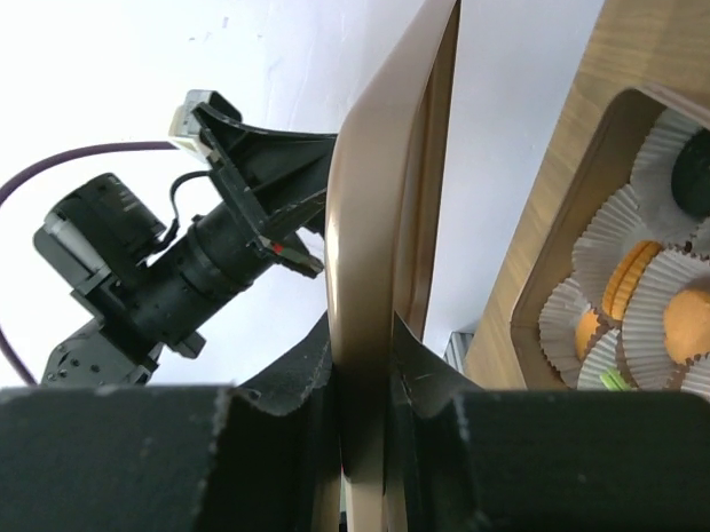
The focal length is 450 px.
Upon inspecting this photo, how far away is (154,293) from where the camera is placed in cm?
30.4

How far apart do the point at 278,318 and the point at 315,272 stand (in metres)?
0.359

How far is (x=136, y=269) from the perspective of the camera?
301mm

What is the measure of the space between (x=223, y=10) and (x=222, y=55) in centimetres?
4.0

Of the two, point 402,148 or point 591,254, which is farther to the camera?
point 591,254

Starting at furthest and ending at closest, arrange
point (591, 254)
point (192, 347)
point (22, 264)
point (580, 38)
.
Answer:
point (22, 264) > point (580, 38) > point (192, 347) > point (591, 254)

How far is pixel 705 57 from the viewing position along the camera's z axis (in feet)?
0.840

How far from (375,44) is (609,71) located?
0.696 ft

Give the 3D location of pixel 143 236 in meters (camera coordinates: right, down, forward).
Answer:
(-0.140, -0.020, 0.300)

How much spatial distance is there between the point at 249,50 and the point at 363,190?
17.18 inches

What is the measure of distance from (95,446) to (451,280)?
1.912 ft

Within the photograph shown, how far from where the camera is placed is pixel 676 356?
0.221 m

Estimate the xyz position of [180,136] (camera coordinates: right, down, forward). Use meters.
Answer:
(-0.114, -0.085, 0.295)

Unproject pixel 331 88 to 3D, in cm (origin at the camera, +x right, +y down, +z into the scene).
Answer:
(-2.4, -18.3, 46.3)

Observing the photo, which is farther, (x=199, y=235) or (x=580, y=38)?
(x=580, y=38)

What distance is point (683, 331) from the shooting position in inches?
8.52

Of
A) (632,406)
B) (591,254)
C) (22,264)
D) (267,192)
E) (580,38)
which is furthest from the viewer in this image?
(22,264)

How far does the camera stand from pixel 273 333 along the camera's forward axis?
0.664m

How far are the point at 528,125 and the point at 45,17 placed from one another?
0.492 meters

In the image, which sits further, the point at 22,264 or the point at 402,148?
the point at 22,264

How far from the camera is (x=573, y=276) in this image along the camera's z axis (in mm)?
303

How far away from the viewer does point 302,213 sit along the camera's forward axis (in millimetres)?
245

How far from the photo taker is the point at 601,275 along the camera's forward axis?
282 mm
